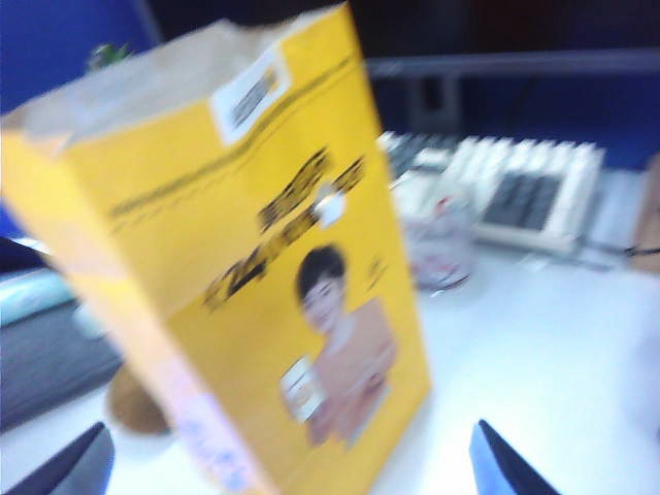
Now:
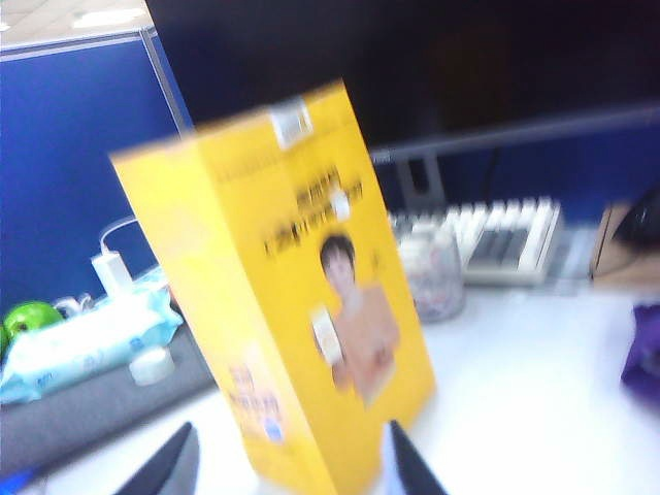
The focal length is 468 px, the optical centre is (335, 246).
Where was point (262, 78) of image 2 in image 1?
out of view
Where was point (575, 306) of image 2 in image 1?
[608, 289]
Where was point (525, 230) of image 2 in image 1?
[557, 182]
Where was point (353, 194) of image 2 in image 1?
[348, 180]
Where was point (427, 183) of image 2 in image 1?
[442, 103]
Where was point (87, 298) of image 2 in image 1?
hidden
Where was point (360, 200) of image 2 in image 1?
[358, 183]
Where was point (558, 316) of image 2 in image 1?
[585, 301]
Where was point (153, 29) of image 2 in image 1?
out of view
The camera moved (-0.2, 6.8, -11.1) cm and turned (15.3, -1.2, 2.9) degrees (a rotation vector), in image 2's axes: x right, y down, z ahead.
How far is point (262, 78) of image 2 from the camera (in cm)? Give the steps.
Match in image 1: out of view, so can't triangulate
Estimated depth: about 64.2 cm
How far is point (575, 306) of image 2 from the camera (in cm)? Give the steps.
Match in image 1: (608, 289)
Lens distortion: small
With the camera's turn undone = (608, 289) rotated by (-15.3, 1.2, -2.9) degrees = (643, 407)
Disparity in y = 407 - 306 = 101 px
Pixels from centre = 407 - 246 = 161 px
Depth = (focal length * move down - pixels from centre * move ahead) / disparity = (468 * 6.8 - 161 * (-11.1)) / 101 = (3182.4 - (-1787.1)) / 101 = 4969.5 / 101 = 49.2 cm
